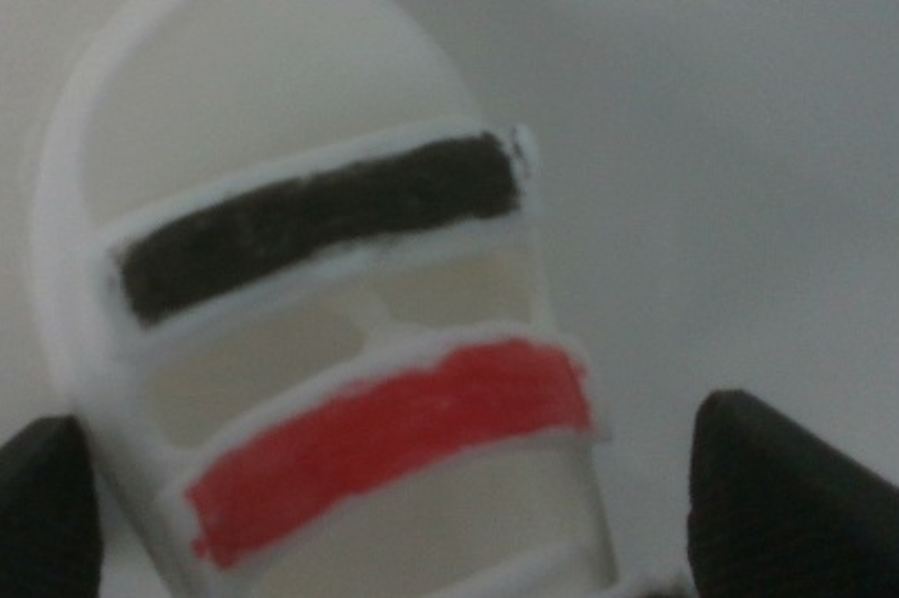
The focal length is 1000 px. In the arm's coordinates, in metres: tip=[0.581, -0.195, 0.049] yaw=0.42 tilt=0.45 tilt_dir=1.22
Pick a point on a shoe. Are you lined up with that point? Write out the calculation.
Shoe: at (323, 336)
Where the gripper would land: (409, 471)
Error right in the image ≈ -0.013 m
Error up in the image ≈ 0.019 m
Image right, in the arm's axes = (cos(yaw), sin(yaw)) = (cos(0.42), sin(0.42)) = (0.913, 0.408)
Image up, in the arm's axes = (-sin(yaw), cos(yaw)) = (-0.408, 0.913)
Move = error right × image right + error up × image up = -0.013 × (0.913, 0.408) + 0.019 × (-0.408, 0.913) = (-0.020, 0.012) m
Goal = tip + move = (0.581, -0.195) + (-0.020, 0.012) = (0.561, -0.183) m
Length of the move = √((-0.020)² + 0.012²) = 0.023 m
Lined up (within 0.02 m)? 0.023 ≥ 0.02, so no
